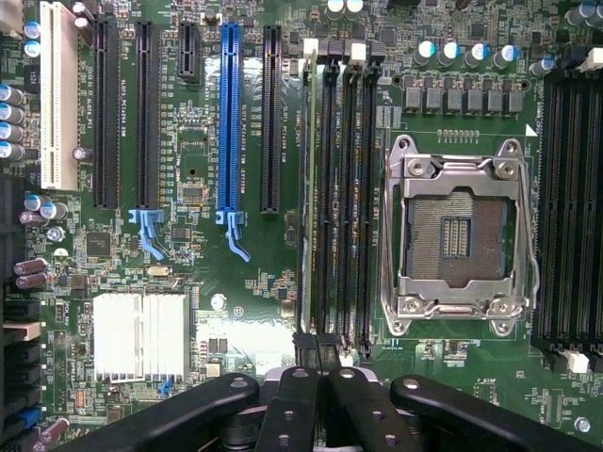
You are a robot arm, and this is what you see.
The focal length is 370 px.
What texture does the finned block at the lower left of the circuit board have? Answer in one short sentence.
It has straight parallel ridges running up and down in the photo.
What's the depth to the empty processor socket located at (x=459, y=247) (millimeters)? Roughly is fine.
190 mm
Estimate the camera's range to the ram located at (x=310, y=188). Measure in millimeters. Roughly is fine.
184 mm
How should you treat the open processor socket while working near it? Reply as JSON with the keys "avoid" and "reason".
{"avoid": "touching or pressing on the contacts inside the frame", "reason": "the tiny contacts are exposed and easily damaged"}
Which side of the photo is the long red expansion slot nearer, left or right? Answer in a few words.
Left, but it's blue, not red.
